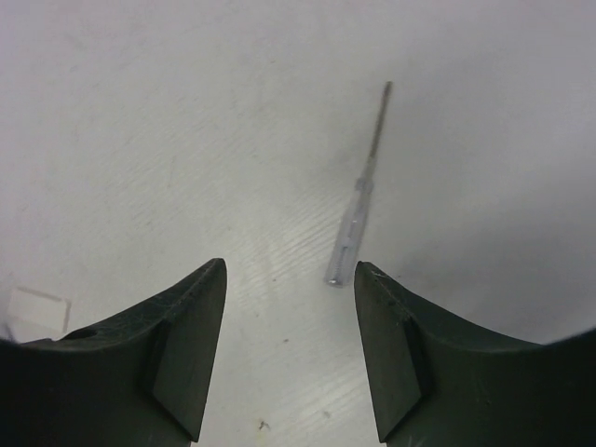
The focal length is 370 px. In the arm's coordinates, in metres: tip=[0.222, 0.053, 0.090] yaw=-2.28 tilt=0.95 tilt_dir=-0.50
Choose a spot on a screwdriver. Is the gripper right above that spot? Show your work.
Screwdriver: at (342, 263)
Spot straight below the gripper: (331, 257)
Offset right in the image ≈ 0.007 m
Offset up in the image ≈ -0.003 m
Image right, in the arm's axes = (cos(yaw), sin(yaw)) = (cos(-2.28), sin(-2.28)) = (-0.651, -0.759)
Image up, in the arm's axes = (-sin(yaw), cos(yaw)) = (0.759, -0.651)
Move = offset right × image right + offset up × image up = 0.007 × (-0.651, -0.759) + (-0.003) × (0.759, -0.651) = (-0.007, -0.003) m
Goal = tip + move = (0.222, 0.053) + (-0.007, -0.003) = (0.215, 0.050) m
Length of the move = √((-0.007)² + (-0.003)²) = 0.008 m
Lined up (within 0.02 m)? 0.008 < 0.02, so yes
